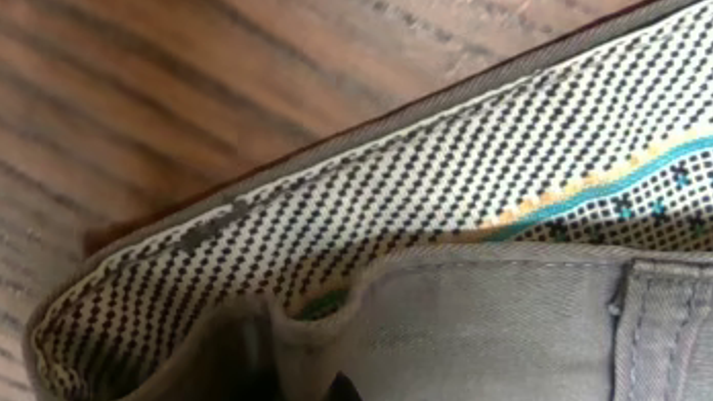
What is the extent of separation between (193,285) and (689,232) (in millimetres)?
73

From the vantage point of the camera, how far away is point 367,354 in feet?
0.319

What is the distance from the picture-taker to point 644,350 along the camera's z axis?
105 mm

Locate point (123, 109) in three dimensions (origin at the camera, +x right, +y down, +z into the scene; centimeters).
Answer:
(-3.1, -1.2, 8.5)

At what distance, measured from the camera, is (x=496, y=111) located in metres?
0.091

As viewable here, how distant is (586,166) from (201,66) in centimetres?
5.5

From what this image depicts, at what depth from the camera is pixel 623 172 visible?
0.318 feet

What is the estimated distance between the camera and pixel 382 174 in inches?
3.56

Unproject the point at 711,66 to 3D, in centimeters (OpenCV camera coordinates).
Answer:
(4.8, -1.8, 9.4)

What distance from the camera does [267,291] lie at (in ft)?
0.303

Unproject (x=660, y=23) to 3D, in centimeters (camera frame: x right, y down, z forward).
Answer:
(4.1, -2.4, 9.2)

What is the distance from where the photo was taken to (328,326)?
0.297 feet

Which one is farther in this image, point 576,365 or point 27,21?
point 576,365

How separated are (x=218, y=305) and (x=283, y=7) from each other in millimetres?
41

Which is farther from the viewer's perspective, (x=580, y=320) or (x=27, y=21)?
(x=580, y=320)

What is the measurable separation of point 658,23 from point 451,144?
0.033 m

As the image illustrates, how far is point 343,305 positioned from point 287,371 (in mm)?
12

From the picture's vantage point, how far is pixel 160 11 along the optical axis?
3.24 inches

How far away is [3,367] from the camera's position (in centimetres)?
9.5

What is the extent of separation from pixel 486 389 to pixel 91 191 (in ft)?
0.212
